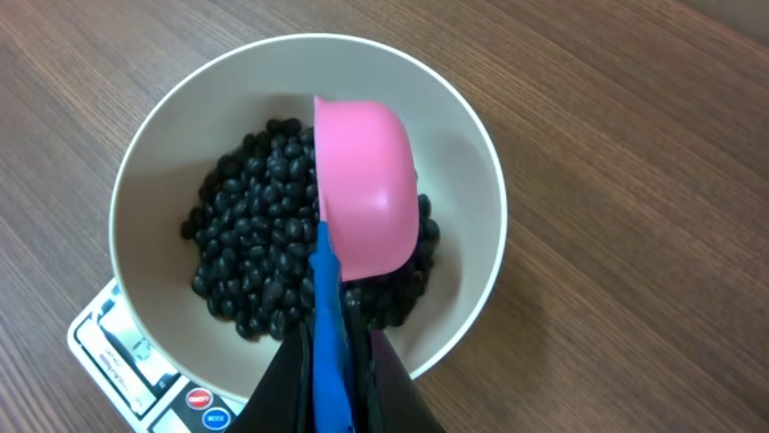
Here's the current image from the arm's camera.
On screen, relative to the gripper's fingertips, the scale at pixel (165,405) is lower.
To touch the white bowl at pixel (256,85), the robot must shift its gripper 0.05 m left, 0.03 m up and 0.16 m forward.
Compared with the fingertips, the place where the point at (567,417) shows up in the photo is lower.
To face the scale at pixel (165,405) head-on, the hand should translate 0.10 m left and 0.13 m down.
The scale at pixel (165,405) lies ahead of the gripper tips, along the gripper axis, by 0.09 m.
